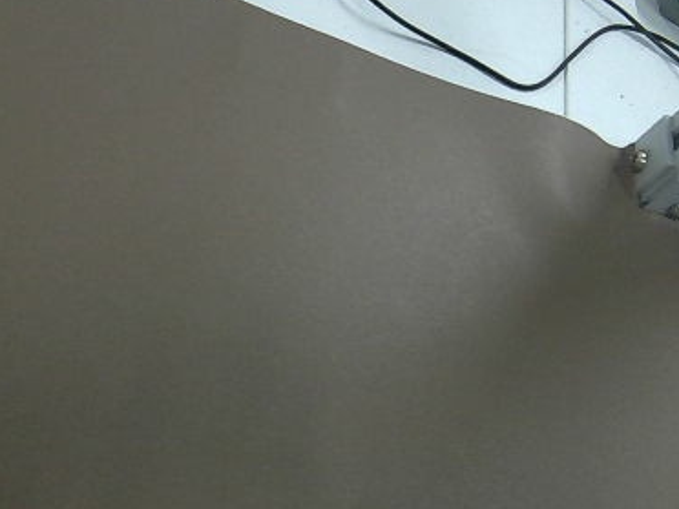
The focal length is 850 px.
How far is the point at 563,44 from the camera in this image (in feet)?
1.796

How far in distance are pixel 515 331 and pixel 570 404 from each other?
3.0cm

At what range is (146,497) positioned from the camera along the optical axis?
221 millimetres

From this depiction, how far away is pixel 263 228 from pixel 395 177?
0.056 m

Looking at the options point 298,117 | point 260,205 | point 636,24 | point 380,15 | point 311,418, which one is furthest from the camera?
point 636,24

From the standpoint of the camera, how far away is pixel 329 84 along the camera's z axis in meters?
0.313

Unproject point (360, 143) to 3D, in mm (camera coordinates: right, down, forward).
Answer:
(8, -40, 305)

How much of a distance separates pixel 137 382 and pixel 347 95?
0.136 meters

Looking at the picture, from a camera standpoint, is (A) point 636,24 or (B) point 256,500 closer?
(B) point 256,500

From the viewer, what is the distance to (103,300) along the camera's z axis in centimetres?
24.2

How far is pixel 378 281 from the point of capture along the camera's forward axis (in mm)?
279

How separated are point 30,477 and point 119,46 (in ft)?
0.476

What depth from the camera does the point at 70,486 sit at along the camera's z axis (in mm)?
216

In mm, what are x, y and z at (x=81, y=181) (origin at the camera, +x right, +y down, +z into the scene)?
(-78, -22, 258)

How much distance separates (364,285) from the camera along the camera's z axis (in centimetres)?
27.6

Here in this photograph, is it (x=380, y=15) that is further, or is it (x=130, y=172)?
(x=380, y=15)

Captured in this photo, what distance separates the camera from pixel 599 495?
26.9cm

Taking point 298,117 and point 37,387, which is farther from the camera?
point 298,117

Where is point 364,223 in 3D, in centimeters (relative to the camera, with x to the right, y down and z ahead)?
(0.8, -1.1, 28.8)

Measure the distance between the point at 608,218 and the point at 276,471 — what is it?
17.1cm

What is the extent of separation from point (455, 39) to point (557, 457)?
0.312 metres

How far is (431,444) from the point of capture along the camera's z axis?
258 mm

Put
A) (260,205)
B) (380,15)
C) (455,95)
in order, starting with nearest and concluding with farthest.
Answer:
(260,205), (455,95), (380,15)
